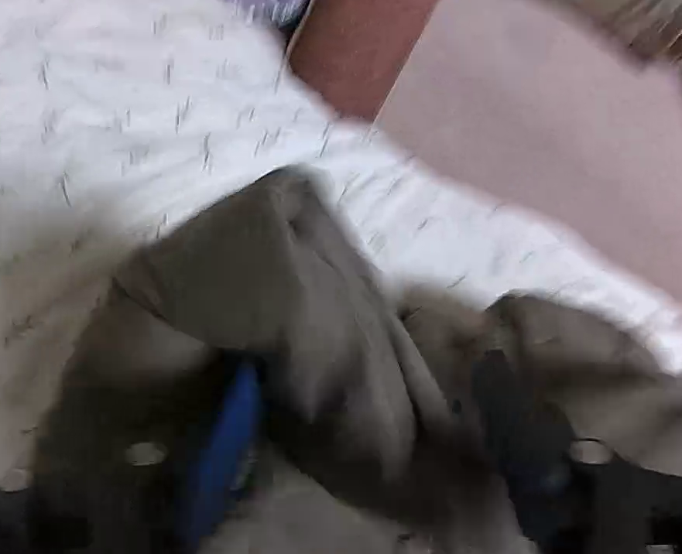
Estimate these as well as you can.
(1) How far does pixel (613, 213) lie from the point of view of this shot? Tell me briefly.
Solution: Pixel (613, 213) appears at a camera distance of 0.437 meters.
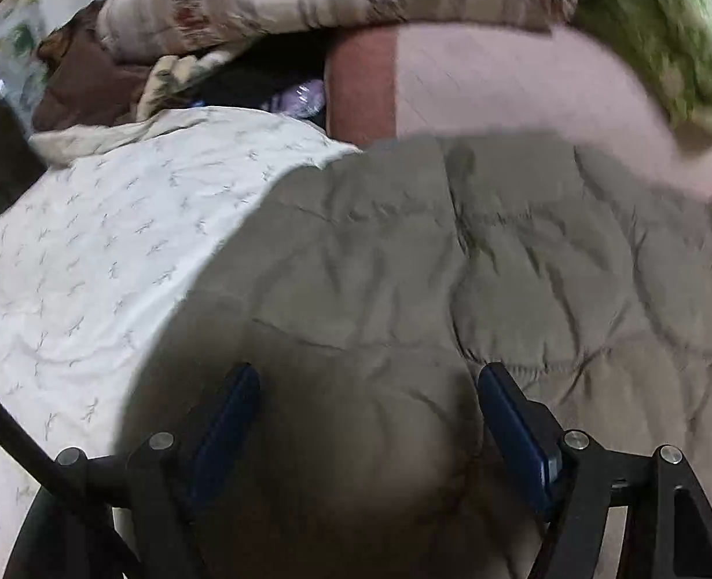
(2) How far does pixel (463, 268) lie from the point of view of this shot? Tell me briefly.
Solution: Pixel (463, 268) appears at a camera distance of 0.160 meters.
